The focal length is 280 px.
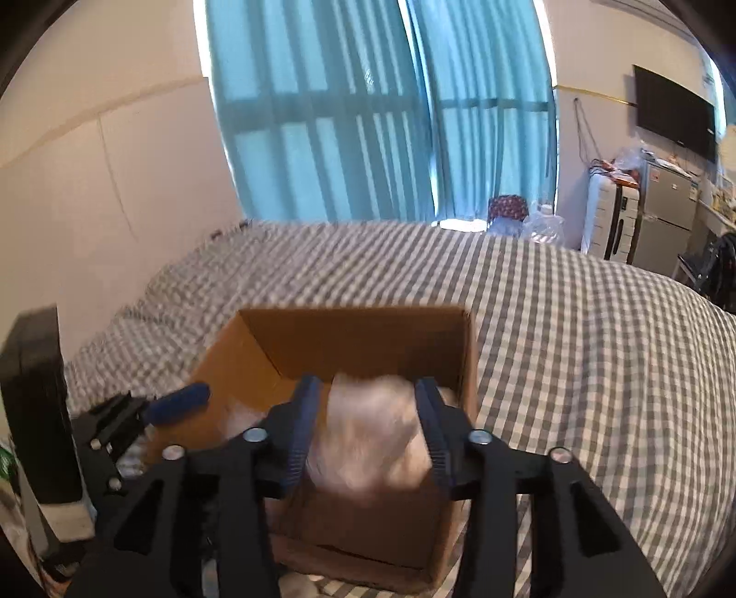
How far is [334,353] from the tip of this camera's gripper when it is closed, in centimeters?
12.9

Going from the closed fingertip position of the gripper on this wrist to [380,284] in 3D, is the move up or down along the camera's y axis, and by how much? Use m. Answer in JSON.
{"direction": "up", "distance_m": 0.071}

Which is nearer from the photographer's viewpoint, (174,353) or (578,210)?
(174,353)

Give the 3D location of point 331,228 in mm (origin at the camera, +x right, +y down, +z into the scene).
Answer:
(-79, -175, 597)

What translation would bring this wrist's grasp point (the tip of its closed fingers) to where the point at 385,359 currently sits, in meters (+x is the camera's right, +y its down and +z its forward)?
(0.014, 0.006, 0.112)

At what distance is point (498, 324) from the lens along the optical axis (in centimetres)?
30.1

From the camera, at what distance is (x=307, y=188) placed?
1.004 m

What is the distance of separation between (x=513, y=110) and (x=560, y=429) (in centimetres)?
206.5

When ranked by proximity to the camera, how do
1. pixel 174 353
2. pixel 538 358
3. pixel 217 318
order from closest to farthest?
pixel 538 358 → pixel 174 353 → pixel 217 318

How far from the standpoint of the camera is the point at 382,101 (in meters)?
1.212

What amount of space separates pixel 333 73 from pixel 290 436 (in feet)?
4.343

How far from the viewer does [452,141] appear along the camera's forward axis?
5.691 ft

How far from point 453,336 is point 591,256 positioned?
32.9cm

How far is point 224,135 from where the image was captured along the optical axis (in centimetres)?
65.5

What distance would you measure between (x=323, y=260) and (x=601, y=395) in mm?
461

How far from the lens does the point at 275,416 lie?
3.35 inches

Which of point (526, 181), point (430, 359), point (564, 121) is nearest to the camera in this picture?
point (430, 359)

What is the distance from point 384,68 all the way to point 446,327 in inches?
64.48

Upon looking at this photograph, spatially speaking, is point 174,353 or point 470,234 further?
point 470,234

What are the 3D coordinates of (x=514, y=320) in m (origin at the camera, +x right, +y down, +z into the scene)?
(0.171, 0.013, 0.299)

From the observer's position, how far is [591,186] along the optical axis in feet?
3.941

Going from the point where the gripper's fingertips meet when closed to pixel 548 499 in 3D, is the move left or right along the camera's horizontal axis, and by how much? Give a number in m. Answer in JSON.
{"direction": "right", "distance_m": 0.046}

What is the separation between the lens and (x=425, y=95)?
1559 millimetres

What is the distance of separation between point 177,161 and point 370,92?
1053 millimetres

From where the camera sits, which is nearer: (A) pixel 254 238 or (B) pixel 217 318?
(B) pixel 217 318

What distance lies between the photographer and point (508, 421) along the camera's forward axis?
0.222 metres

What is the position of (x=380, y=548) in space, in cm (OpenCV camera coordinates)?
(0.9, 17.4, 15.3)
